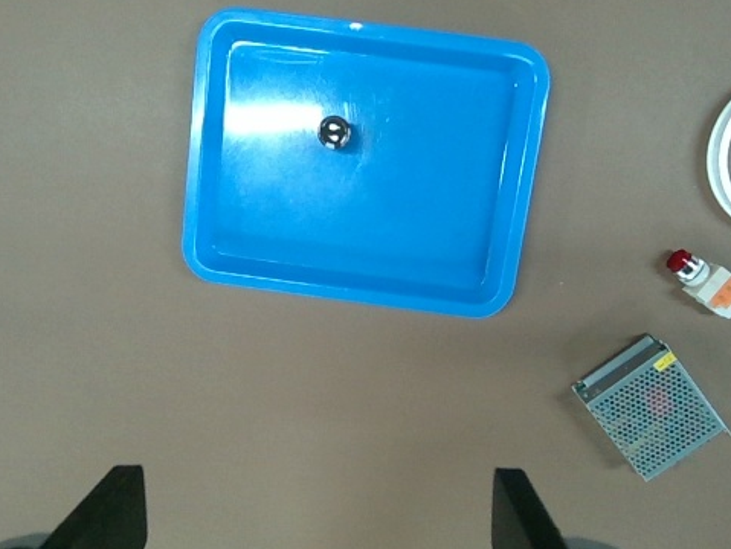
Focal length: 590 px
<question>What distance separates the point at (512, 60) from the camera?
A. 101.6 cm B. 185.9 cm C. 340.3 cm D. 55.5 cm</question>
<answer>D</answer>
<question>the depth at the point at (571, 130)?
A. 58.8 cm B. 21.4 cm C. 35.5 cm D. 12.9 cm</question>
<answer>A</answer>
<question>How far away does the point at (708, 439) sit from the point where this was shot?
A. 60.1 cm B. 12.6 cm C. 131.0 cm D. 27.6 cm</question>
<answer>A</answer>
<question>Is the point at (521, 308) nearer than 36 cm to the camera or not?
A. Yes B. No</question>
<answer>B</answer>
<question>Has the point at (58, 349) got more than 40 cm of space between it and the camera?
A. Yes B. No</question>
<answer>A</answer>
